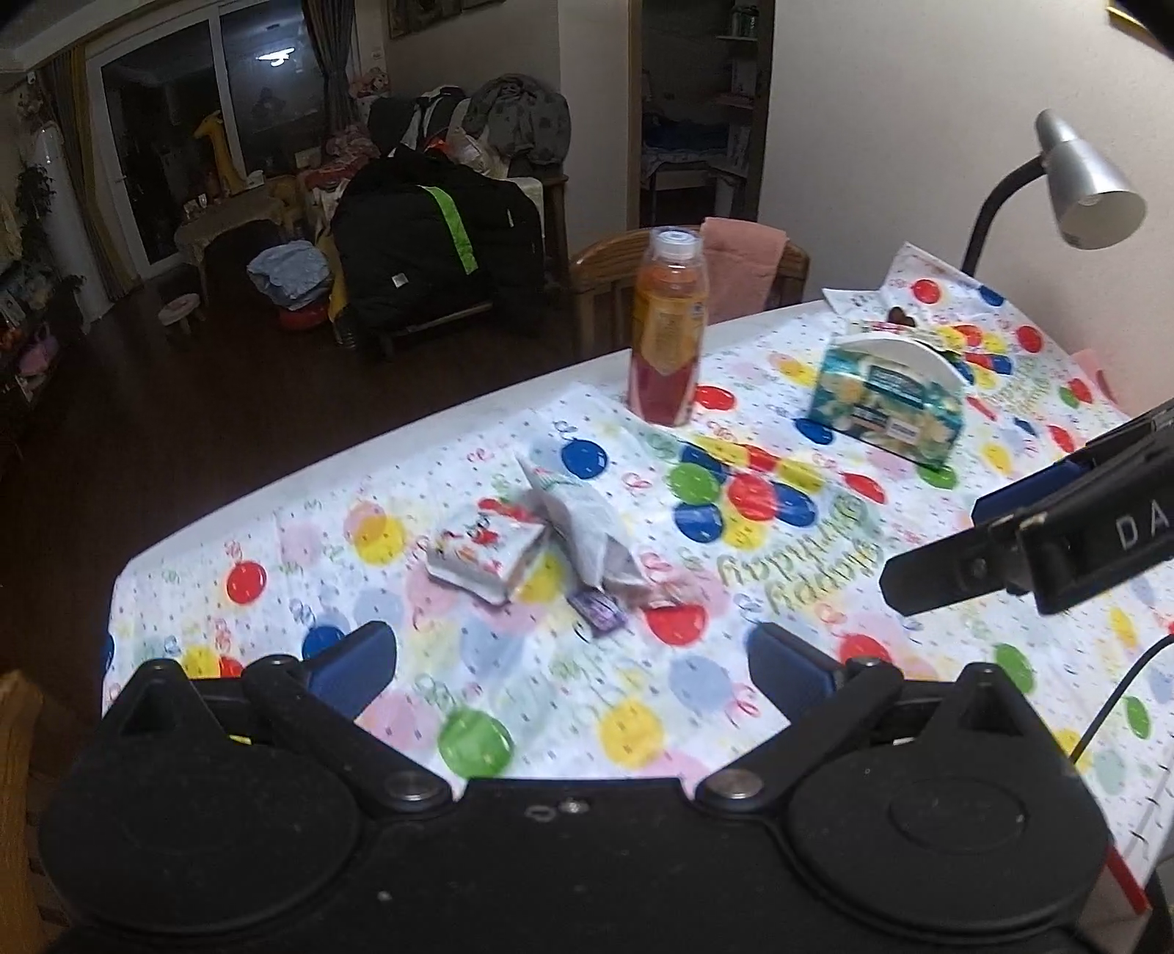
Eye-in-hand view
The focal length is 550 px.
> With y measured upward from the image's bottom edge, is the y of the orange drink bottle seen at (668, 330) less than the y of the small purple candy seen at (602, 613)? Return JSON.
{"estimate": "no"}
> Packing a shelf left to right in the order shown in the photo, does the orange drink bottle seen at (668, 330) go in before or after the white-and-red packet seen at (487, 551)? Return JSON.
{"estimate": "after"}
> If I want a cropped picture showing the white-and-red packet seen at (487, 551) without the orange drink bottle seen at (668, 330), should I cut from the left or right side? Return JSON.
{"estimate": "right"}
